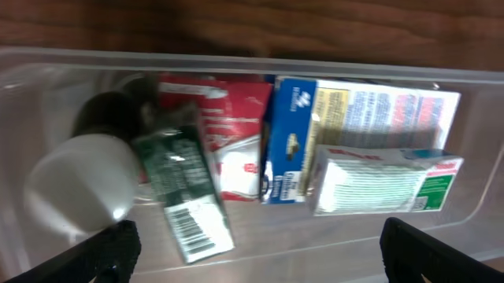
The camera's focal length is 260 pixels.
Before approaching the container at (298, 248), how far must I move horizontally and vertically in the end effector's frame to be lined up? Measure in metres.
right by 0.047 / down by 0.147
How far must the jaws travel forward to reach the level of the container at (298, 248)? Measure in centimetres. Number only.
12.2
